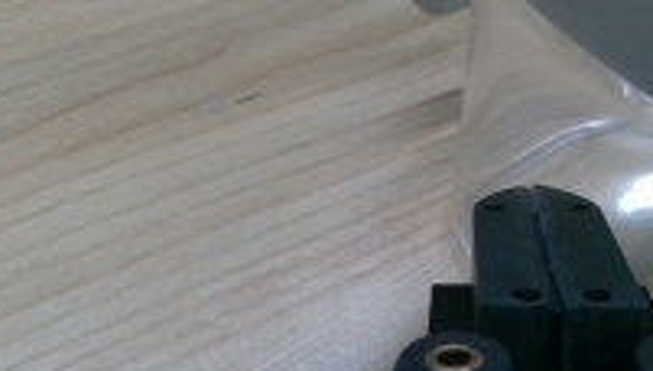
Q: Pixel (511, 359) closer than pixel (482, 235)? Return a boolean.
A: True
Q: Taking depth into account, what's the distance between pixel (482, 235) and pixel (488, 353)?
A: 3 centimeters.
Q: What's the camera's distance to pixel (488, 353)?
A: 7 centimeters.
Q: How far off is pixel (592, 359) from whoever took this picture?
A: 8 centimeters.
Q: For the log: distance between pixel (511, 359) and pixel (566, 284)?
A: 1 centimeter.
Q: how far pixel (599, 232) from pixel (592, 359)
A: 3 centimeters.
